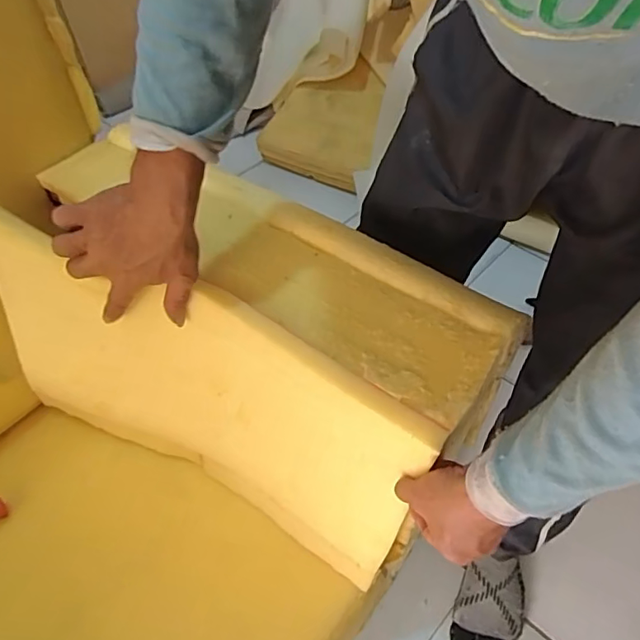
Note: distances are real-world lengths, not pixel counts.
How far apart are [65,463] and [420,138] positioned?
2.337ft

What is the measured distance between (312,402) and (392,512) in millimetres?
166

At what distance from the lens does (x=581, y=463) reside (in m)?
0.311

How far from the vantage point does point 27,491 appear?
76.0 cm

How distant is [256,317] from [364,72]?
4.441ft

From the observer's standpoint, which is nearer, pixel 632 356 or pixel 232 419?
pixel 632 356

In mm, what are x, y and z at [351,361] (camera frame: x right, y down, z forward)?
(29, 39, 470)

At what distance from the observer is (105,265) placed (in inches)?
18.61

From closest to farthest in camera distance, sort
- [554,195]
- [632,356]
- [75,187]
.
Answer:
1. [632,356]
2. [554,195]
3. [75,187]

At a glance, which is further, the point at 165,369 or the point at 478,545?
the point at 165,369

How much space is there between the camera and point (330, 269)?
1.795ft

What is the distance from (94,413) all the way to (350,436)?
0.433 m

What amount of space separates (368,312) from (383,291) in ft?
0.103

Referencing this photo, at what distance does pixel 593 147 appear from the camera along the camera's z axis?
452mm

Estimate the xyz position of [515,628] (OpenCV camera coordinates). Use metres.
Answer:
(0.330, 0.524, 0.833)

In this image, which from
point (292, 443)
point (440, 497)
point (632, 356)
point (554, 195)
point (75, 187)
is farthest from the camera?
point (75, 187)

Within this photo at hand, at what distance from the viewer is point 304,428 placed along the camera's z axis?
22.31 inches

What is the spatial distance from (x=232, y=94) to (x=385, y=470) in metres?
0.370

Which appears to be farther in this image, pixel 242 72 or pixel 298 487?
pixel 298 487

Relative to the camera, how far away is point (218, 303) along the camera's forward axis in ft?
1.699

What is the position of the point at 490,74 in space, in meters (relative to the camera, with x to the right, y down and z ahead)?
(0.156, -0.224, 0.485)

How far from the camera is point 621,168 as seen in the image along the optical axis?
447 millimetres

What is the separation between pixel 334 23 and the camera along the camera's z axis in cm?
151.1
